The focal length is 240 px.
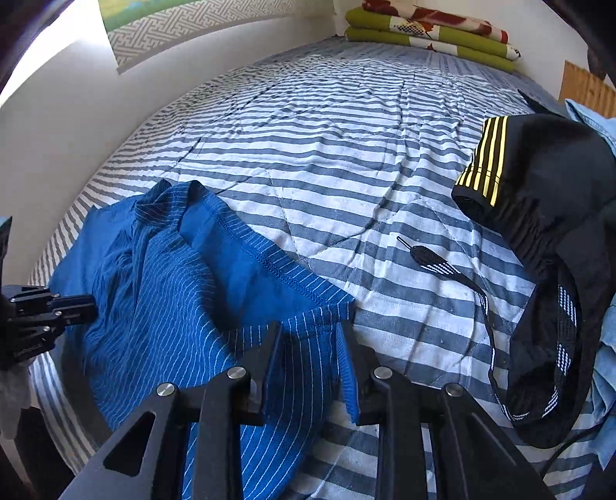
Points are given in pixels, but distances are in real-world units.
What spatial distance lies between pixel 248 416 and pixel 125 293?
0.522 ft

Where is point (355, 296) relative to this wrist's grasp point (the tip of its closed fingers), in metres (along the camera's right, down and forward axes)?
(0.024, -0.020, 0.000)

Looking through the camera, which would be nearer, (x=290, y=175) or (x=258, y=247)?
(x=258, y=247)

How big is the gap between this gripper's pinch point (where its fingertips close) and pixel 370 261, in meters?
0.054

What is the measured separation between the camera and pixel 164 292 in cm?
14.1

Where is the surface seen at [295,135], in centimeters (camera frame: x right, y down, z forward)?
(-1.5, -14.2, 23.0)

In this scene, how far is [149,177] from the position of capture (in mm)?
265

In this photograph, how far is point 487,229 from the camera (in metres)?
0.134

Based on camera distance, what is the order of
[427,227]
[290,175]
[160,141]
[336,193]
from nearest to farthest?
[427,227] → [336,193] → [290,175] → [160,141]

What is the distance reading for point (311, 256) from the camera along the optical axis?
0.491 ft

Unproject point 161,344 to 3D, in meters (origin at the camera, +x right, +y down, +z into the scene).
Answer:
(-0.097, 0.051, 0.128)

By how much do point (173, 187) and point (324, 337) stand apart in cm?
19.3

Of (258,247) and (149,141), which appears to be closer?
(258,247)

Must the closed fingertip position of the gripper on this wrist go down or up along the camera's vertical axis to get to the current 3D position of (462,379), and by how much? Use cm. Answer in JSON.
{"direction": "down", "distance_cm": 2.1}

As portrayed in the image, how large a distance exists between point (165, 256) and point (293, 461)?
0.159 meters

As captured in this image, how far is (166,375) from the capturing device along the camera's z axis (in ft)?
0.383

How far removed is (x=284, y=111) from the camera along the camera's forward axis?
0.277m

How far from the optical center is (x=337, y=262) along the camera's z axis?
14.4 cm

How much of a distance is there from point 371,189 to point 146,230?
193mm

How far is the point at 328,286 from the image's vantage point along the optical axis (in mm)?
132

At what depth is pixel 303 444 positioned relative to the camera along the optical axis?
0.090m

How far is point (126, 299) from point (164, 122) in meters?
0.507

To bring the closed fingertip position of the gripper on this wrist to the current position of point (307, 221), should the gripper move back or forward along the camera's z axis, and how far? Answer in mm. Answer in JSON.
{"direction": "forward", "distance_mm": 36}

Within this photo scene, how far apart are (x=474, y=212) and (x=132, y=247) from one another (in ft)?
0.892

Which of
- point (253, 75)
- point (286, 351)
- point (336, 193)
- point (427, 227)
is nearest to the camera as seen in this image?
point (286, 351)

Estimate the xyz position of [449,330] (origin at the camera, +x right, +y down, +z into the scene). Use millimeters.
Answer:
(75, 34, 109)
